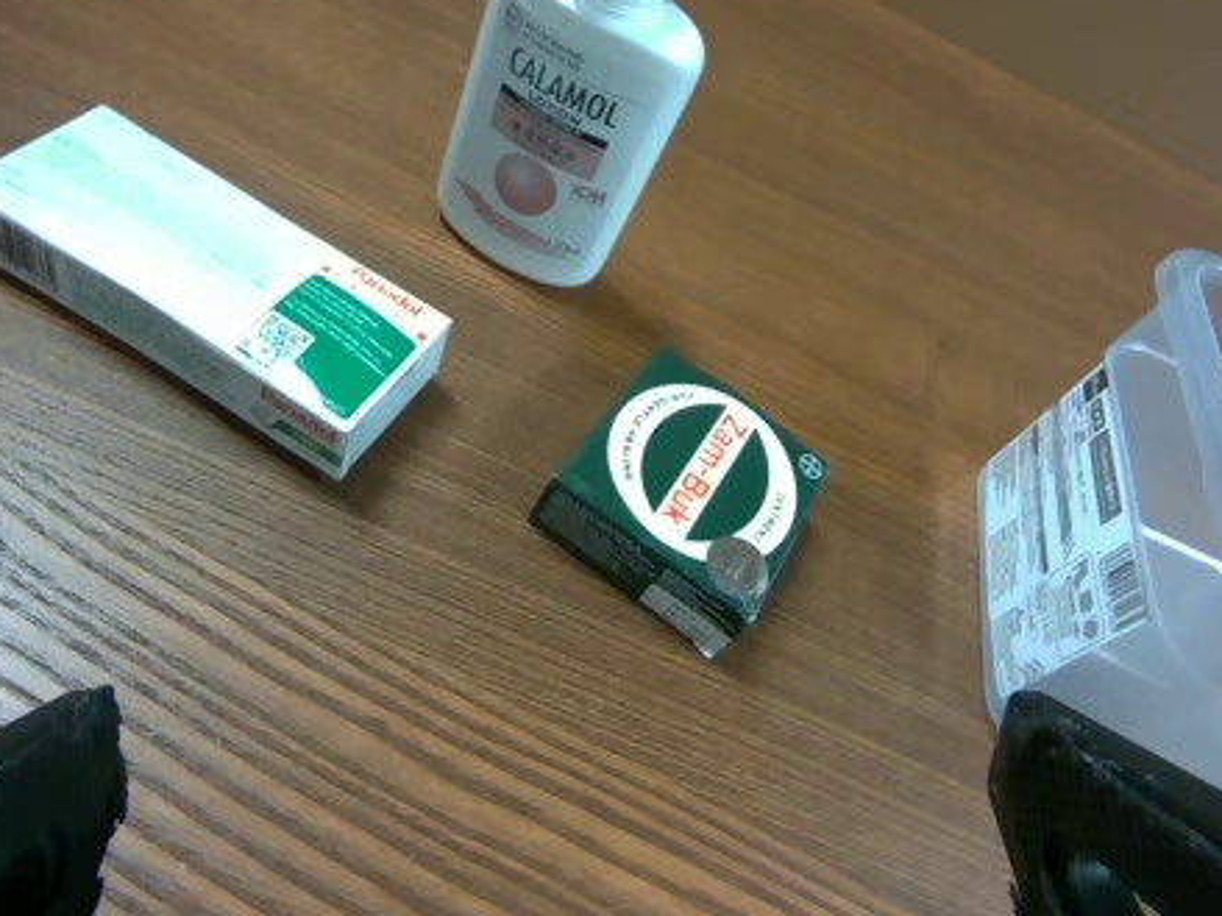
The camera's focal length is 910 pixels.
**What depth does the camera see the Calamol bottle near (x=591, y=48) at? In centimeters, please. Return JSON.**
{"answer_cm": 23.9}

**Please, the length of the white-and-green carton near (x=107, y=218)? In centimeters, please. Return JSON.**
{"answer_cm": 12.2}

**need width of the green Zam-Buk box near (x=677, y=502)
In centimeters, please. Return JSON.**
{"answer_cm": 6.1}

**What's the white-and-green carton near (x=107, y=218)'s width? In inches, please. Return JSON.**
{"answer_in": 2.0}

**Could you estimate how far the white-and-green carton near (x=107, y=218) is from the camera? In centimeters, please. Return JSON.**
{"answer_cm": 23.2}

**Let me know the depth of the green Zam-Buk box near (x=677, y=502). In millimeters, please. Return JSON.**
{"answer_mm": 240}

